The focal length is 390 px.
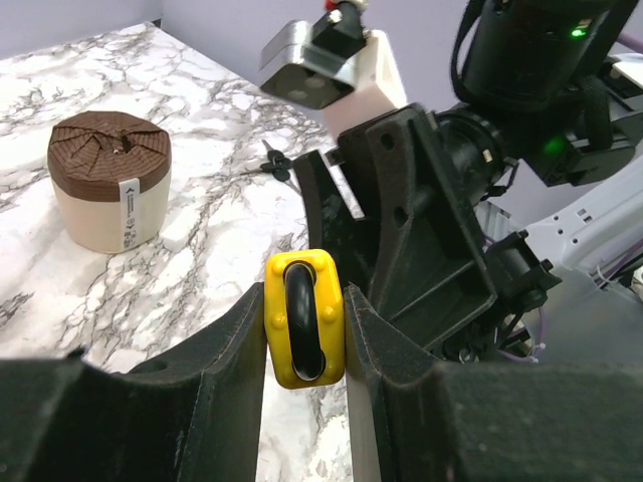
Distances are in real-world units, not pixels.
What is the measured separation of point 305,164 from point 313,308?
0.404 ft

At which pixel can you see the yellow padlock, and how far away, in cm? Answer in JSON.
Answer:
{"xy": [304, 318], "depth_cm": 11.5}

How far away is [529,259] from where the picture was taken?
18.32 inches

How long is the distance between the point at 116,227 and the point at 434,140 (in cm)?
35.8

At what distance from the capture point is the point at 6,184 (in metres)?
0.447

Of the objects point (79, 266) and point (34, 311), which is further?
point (79, 266)

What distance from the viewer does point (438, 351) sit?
1.701ft

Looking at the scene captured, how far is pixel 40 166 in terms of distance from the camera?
0.478 m

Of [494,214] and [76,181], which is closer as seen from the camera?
[76,181]

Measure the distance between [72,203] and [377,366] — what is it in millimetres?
402

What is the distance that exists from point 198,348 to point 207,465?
25 millimetres

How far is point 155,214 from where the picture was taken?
0.442 meters

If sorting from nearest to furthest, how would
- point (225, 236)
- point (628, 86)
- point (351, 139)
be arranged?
point (351, 139) < point (628, 86) < point (225, 236)

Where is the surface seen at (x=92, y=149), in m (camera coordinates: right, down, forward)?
(-0.223, -0.093, 0.376)

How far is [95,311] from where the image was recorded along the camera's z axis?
394 millimetres

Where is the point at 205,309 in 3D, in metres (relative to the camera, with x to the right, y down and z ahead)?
(-0.132, 0.071, 0.438)

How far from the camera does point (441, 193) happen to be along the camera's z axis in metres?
0.175

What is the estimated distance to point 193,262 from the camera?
0.470m
